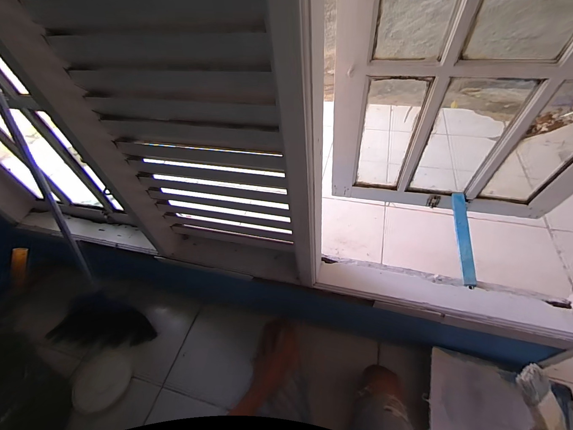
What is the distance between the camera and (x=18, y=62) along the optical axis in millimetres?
438

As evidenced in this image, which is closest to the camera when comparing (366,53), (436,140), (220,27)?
(220,27)

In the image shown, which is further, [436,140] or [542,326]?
[436,140]

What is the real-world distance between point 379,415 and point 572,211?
50.62 inches

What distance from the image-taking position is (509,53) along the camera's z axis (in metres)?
1.764

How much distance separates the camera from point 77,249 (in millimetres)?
860

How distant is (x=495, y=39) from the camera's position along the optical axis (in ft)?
5.922

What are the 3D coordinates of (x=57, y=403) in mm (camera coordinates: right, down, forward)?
(-668, 551, 799)

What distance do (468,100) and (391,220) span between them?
1381 mm

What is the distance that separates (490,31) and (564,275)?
165.1cm

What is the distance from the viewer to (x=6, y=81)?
591mm

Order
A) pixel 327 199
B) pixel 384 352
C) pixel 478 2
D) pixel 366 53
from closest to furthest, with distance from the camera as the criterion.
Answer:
1. pixel 478 2
2. pixel 366 53
3. pixel 384 352
4. pixel 327 199

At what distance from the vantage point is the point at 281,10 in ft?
0.944

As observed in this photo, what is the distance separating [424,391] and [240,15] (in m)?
0.971

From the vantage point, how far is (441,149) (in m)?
1.658

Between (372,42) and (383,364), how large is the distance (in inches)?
35.27

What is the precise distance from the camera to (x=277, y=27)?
30.0cm

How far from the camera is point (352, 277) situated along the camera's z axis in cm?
76.9

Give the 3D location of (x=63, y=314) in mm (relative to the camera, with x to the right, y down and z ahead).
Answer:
(-931, 417, 1146)

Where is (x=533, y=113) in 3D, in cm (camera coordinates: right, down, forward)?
(51.0, -21.0, 56.7)

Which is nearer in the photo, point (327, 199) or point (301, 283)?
point (301, 283)

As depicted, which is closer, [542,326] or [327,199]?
[542,326]

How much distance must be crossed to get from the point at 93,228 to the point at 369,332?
105.9 centimetres
